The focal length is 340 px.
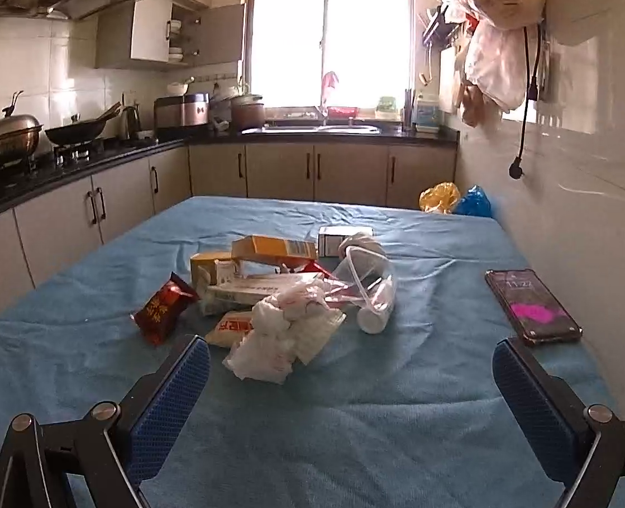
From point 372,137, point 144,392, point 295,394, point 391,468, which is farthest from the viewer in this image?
point 372,137

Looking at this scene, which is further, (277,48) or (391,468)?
(277,48)

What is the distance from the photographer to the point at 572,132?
49.2 centimetres

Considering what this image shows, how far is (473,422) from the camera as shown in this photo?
0.721ft

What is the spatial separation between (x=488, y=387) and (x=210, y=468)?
233 mm

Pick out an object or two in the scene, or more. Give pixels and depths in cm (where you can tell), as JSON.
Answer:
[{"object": "clear plastic cup", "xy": [370, 286]}, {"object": "orange carton", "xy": [276, 248], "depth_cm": 39.2}, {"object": "red packet", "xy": [162, 307], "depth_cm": 32.9}, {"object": "phone", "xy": [531, 307], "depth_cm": 34.7}, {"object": "white bag", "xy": [273, 333], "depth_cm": 25.5}]

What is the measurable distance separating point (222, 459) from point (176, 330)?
0.170m

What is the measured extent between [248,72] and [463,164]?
1.613 meters

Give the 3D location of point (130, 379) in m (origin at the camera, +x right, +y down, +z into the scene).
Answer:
(-0.168, 0.114, 0.267)

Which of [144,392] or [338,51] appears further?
[338,51]

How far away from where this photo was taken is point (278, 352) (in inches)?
10.04

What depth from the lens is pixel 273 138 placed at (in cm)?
169.3

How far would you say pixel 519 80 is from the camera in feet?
2.163

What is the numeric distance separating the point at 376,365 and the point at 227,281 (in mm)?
178

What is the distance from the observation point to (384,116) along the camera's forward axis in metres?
2.036

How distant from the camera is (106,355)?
29.2cm

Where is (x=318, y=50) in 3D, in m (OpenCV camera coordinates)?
(0.011, -1.345, 1.990)

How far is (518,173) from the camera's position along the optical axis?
29.38 inches
